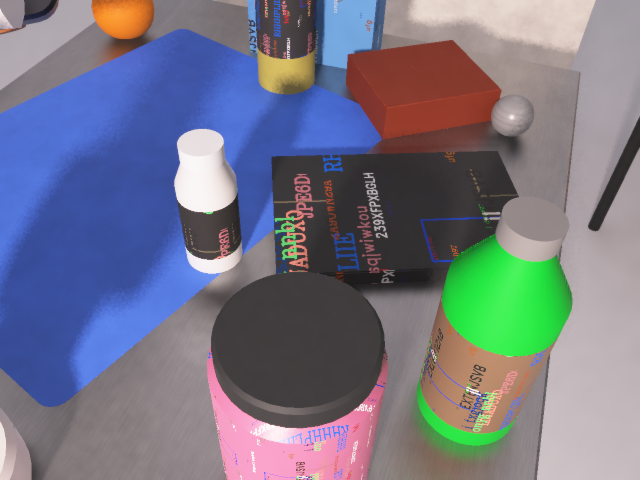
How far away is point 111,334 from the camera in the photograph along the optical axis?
0.418 m

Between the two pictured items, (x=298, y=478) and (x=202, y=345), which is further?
(x=202, y=345)

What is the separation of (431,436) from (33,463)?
0.234 metres

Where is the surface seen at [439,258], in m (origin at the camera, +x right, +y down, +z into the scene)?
(0.090, 0.014, 0.460)

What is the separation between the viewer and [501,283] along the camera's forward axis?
28.8 centimetres

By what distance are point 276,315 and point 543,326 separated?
0.417 feet

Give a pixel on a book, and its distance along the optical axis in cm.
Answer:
[385, 212], 49.4 cm

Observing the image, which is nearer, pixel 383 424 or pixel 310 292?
pixel 310 292

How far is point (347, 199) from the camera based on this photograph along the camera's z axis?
50.4 cm

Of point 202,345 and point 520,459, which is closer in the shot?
point 520,459

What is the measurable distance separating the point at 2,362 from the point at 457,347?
291 mm

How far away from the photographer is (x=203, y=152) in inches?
15.46

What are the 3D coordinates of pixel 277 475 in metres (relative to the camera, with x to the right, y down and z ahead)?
(-0.019, 0.108, 0.280)

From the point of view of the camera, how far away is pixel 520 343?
0.295 meters

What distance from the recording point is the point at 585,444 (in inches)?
44.62

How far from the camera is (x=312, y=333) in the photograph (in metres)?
0.272

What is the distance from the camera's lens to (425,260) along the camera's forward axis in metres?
0.458

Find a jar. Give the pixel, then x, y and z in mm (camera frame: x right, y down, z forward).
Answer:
(297,379), at (-9, 58, 255)

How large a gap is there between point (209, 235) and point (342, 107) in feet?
0.831
